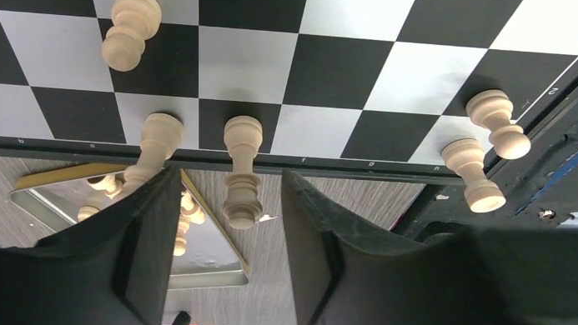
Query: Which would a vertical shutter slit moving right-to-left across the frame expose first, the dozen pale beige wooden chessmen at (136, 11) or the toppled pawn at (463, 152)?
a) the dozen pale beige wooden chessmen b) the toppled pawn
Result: b
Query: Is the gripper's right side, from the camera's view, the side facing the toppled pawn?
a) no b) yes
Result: b
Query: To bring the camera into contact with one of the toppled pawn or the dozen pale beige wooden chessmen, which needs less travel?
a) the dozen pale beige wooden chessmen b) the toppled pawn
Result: a
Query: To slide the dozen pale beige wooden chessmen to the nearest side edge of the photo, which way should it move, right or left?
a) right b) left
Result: b
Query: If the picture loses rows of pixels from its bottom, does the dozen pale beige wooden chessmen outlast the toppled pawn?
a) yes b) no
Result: a
